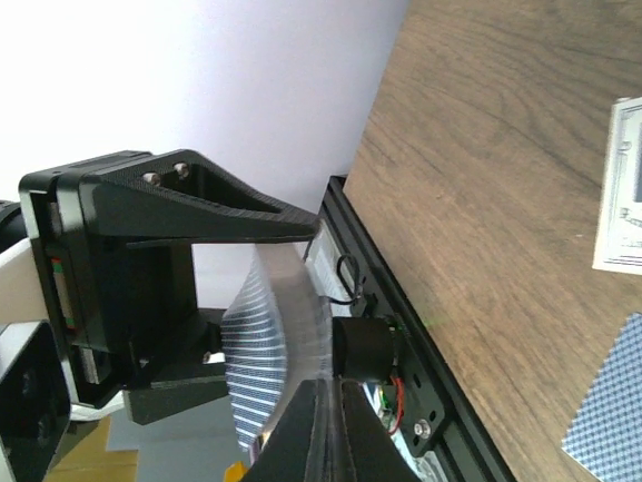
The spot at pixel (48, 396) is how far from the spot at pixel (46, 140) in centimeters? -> 49.2
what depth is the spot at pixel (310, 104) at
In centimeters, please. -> 58.4
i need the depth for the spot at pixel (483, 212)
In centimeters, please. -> 34.2
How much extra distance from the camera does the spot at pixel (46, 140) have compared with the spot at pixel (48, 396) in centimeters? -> 38.9
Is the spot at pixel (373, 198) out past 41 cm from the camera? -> yes
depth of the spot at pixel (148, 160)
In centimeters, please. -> 16.9
